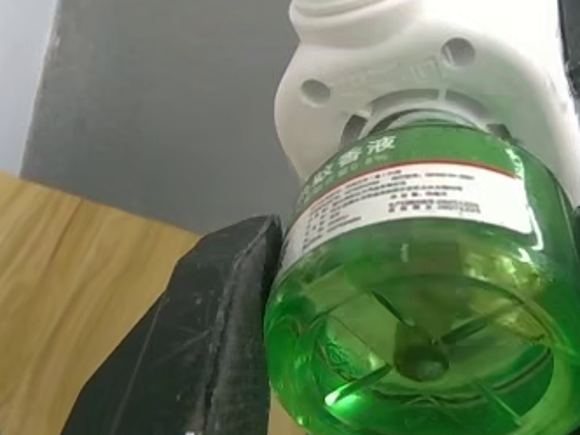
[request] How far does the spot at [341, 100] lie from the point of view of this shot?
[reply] About 121 mm.
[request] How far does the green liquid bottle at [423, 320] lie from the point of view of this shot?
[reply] About 84 mm.
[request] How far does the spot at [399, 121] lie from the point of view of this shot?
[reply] About 113 mm.
